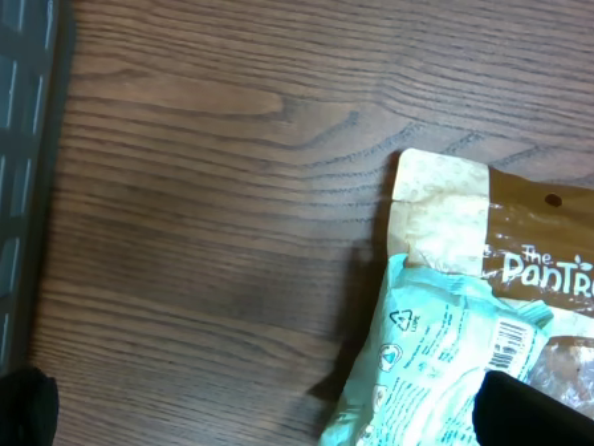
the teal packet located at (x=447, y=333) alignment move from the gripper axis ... right 3.2 inches / down 1.7 inches
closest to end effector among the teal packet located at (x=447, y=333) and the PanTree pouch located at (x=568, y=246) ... teal packet
